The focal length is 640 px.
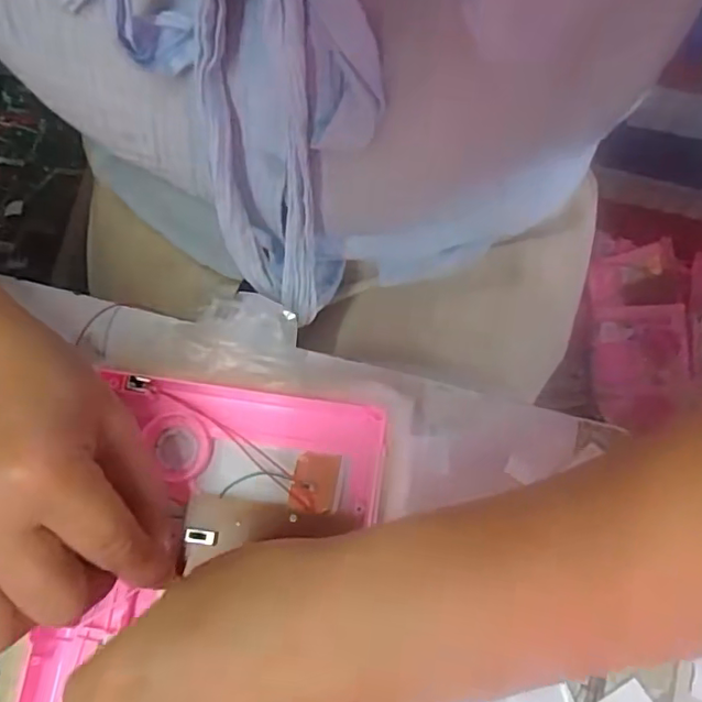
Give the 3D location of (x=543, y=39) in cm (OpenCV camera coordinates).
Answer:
(5.7, -9.2, 20.9)

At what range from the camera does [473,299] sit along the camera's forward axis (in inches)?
15.79

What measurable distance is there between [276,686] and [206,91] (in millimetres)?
201

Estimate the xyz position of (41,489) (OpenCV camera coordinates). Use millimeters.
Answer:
(-95, 43, 188)

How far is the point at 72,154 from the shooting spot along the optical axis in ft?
2.360

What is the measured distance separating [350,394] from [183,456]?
8.2 cm

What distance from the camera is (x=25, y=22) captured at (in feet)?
0.821

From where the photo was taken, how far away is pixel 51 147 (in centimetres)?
70.7

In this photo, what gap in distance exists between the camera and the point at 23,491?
0.612 feet

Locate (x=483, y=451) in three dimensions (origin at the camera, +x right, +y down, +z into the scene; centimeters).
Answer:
(6.5, 5.2, 31.9)

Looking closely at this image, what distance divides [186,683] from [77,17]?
22.9cm

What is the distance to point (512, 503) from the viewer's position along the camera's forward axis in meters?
0.182

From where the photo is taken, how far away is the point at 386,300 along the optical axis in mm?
402

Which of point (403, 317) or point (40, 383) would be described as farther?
point (403, 317)

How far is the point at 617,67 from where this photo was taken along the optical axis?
0.748 feet

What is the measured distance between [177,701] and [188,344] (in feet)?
0.544

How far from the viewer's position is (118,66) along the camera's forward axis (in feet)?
0.828

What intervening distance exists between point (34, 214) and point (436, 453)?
0.553m

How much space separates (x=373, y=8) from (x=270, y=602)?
186 mm
